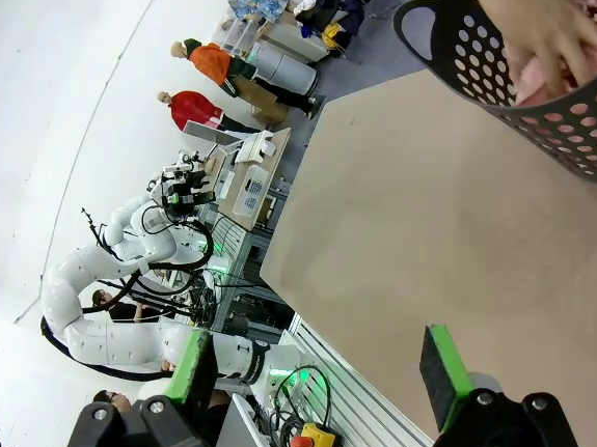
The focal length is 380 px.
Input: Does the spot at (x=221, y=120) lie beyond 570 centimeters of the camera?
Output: Nope
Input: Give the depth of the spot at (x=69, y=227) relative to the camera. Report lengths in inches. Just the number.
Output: 138.0
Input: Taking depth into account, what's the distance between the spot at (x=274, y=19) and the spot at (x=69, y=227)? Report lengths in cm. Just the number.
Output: 300.4
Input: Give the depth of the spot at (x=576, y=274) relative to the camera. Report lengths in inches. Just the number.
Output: 12.7
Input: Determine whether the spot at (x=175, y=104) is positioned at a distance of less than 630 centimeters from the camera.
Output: Yep
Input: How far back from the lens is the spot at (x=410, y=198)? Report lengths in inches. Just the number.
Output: 25.1
